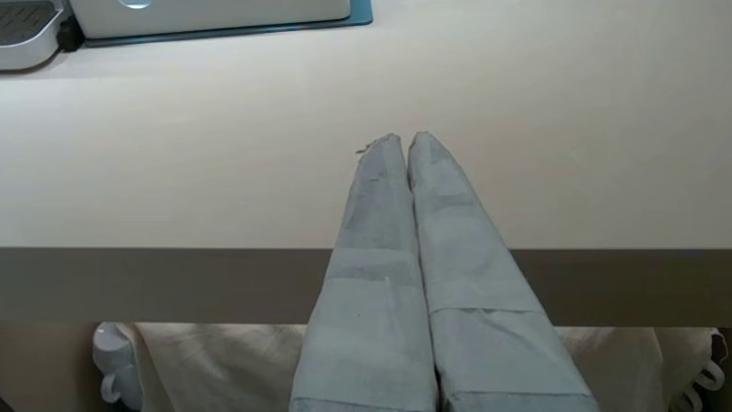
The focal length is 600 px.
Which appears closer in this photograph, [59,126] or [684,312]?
[684,312]

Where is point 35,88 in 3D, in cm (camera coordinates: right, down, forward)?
(-31.7, -11.3, 56.1)

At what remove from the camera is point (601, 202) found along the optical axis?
1.364ft

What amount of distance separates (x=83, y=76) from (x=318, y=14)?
9.48 inches

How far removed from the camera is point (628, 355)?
27.09 inches

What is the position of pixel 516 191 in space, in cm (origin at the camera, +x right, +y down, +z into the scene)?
(10.7, -1.1, 42.7)

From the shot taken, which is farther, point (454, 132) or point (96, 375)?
point (96, 375)

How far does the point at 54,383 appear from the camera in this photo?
0.683 m

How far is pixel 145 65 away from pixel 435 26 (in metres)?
0.293

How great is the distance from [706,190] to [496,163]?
0.145m

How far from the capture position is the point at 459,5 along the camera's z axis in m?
0.633

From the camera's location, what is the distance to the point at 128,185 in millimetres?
454

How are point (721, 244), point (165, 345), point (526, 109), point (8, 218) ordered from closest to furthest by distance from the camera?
point (721, 244)
point (8, 218)
point (526, 109)
point (165, 345)

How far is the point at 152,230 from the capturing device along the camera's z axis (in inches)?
16.49

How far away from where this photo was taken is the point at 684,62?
1.749 ft

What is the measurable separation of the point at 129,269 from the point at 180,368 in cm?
36.8

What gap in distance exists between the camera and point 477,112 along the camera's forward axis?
0.495 m

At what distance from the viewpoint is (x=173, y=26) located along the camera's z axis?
60.7 centimetres

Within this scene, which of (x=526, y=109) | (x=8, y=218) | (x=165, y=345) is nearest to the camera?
(x=8, y=218)

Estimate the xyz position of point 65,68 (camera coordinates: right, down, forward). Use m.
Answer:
(-0.299, -0.137, 0.583)

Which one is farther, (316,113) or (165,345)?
(165,345)

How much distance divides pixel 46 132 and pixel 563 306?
44.9 cm

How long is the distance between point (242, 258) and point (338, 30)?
0.981 feet
